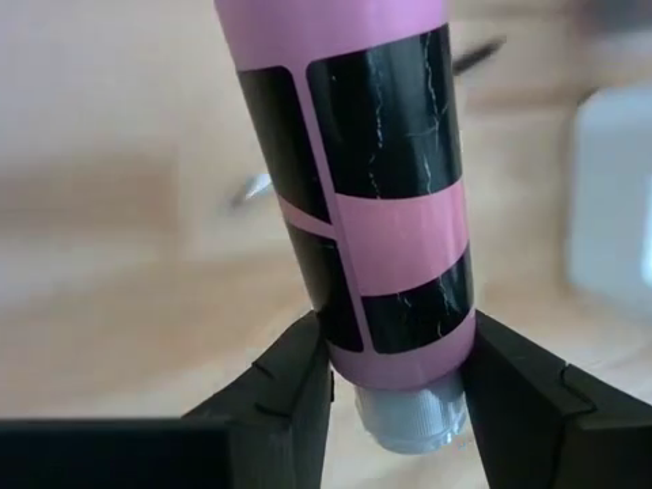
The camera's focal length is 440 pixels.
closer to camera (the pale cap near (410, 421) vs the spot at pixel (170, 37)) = The pale cap near (410, 421).
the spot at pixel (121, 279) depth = 16.5 cm.
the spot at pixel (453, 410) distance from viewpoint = 9.2 cm.
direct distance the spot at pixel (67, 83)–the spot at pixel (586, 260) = 25.0 cm.
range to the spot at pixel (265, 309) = 18.9 cm.
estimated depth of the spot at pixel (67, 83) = 14.6 cm.
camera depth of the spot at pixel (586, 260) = 23.3 cm.
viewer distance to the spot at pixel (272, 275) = 18.7 cm.
